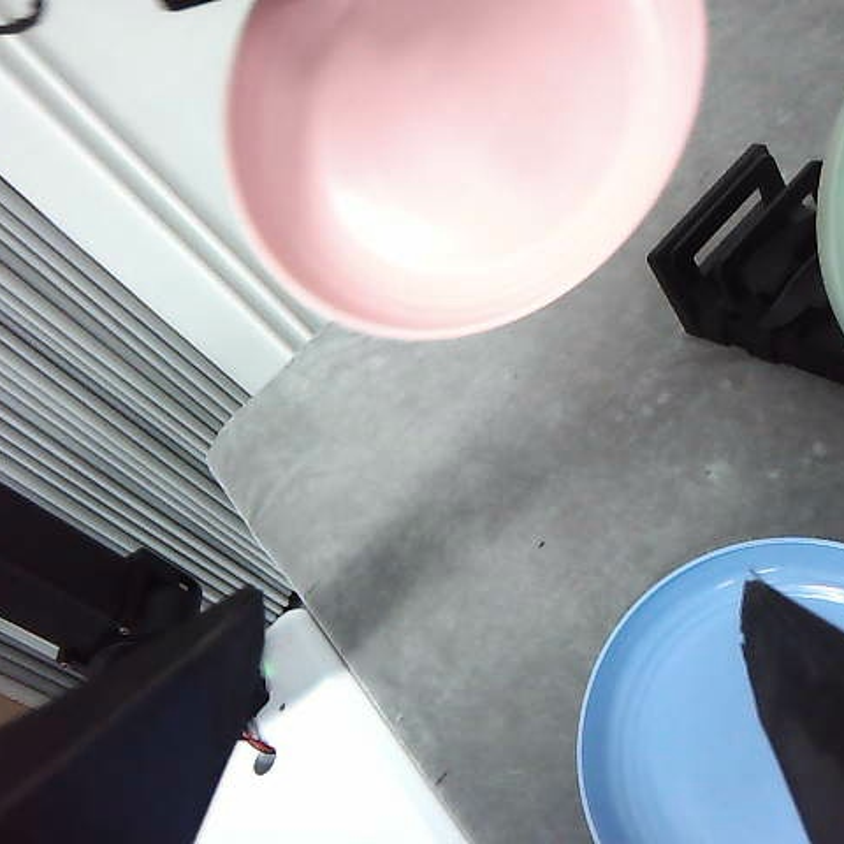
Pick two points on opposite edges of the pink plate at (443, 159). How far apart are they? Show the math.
Actual span ≈ 16.9 cm
Edges: (232, 169), (670, 169)
Apparent span = 670 − 232 = 438 px
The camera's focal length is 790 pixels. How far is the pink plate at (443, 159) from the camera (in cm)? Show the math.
Distance = focal length × actual span ÷ apparent span = 790 × 16.9 ÷ 438 = 30.5 cm
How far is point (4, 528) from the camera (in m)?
0.46
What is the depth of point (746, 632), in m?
0.12
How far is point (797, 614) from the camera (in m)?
0.11
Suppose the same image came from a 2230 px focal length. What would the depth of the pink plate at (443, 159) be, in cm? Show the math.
Distance = focal length × actual span ÷ apparent span = 2230 × 16.9 ÷ 438 = 86.0 cm
